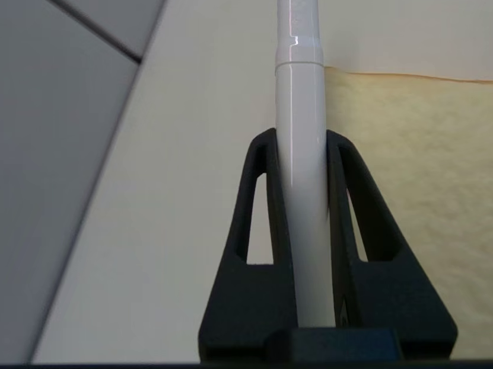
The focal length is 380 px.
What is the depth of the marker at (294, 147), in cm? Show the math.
Physical span ≈ 1.5 cm
Edges: (278, 148), (325, 146)
Span in the image = √((325 - 278)² + (148 - 146)²) = 47 px
Depth = focal length × physical span / span in the image = 380 × 1.5 / 47 = 12.1 cm
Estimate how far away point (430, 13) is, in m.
0.18
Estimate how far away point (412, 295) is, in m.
0.08
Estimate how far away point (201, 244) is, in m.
0.20
